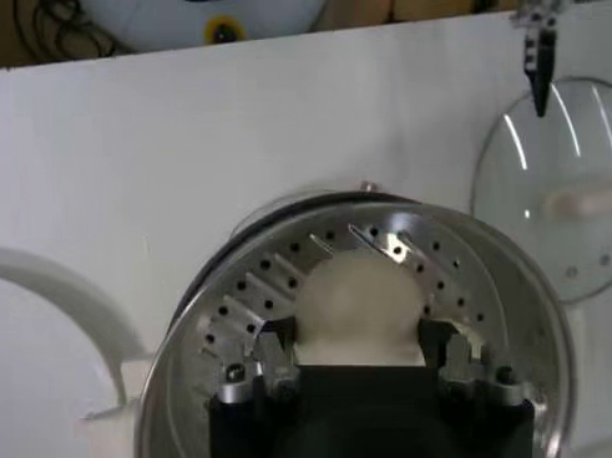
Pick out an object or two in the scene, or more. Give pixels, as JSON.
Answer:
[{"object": "baozi", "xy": [355, 308]}]

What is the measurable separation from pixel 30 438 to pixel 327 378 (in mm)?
425

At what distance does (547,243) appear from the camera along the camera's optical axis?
1.621ft

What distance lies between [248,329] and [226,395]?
164mm

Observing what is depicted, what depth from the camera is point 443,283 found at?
315 mm

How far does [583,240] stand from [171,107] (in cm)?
52.1

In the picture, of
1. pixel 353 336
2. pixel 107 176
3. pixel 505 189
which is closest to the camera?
pixel 353 336

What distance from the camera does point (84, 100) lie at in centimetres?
40.2

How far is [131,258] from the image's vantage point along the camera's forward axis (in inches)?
16.77

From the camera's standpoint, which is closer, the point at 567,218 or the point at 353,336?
the point at 353,336

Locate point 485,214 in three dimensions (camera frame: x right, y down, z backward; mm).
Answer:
(218, -17, -479)

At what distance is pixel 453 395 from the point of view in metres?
0.142

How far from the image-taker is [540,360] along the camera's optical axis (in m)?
0.288

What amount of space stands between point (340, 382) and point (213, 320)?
16.9cm

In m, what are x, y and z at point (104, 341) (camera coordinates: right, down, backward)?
(-0.205, 0.115, -0.431)

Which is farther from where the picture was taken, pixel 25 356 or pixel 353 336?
pixel 25 356

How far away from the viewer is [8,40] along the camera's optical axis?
3.343ft

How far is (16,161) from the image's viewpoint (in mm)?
400
